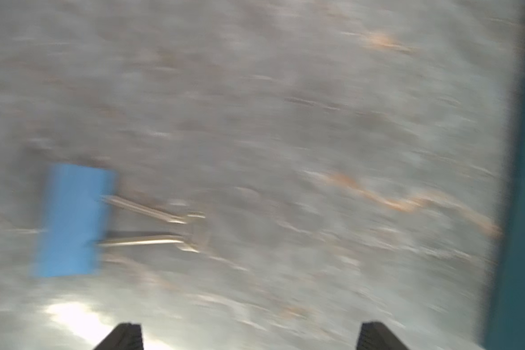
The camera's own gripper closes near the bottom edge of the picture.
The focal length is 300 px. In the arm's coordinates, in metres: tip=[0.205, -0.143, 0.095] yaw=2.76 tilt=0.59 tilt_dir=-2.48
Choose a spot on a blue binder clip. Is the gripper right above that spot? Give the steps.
Blue binder clip: pixel (74, 221)
Spot straight below the gripper: (197, 264)
Error right in the picture: about -0.064 m
Error up in the picture: about 0.027 m
Picture right, in the arm's axes = (cos(yaw), sin(yaw)) = (cos(2.76), sin(2.76)) = (-0.928, 0.372)
Picture up, in the arm's axes = (-sin(yaw), cos(yaw)) = (-0.372, -0.928)
Move = error right * picture right + error up * picture up = -0.064 * (-0.928, 0.372) + 0.027 * (-0.372, -0.928) = (0.049, -0.049) m
Target = tip + move = (0.205, -0.143) + (0.049, -0.049) = (0.254, -0.192) m
Length of the move = sqrt(0.049^2 + (-0.049)^2) = 0.069 m
Lined up (within 0.02 m)? 0.069 >= 0.02, so no
